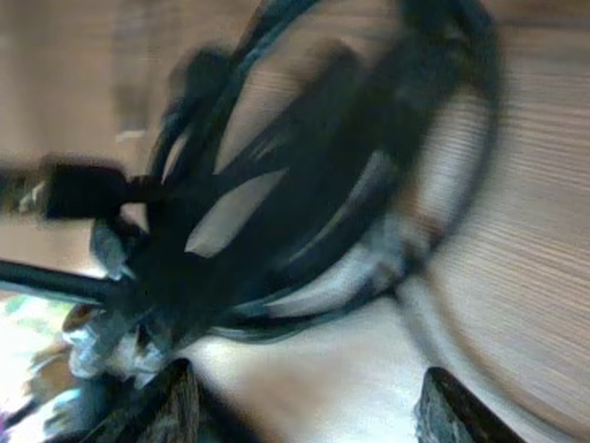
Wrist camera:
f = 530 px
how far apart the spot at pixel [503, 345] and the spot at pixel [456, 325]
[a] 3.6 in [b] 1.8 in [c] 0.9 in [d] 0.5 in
c
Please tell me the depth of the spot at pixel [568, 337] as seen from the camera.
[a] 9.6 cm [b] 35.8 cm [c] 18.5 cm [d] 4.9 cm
c
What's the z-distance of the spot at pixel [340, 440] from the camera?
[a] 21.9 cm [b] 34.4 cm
b
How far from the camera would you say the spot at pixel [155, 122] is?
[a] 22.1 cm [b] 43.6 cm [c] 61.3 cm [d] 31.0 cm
b
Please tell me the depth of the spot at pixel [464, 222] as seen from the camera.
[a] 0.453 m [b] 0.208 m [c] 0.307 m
b
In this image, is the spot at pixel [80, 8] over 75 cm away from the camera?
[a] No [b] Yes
a
